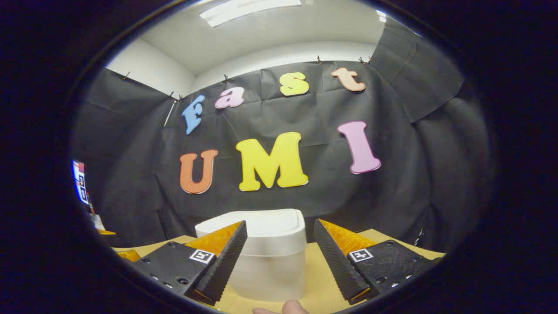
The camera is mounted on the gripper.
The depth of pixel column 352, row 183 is 0.575 m.
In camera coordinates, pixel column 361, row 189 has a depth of 0.561 m.
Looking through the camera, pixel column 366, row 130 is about 0.595 m away.
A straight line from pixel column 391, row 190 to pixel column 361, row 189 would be 0.191 m long.
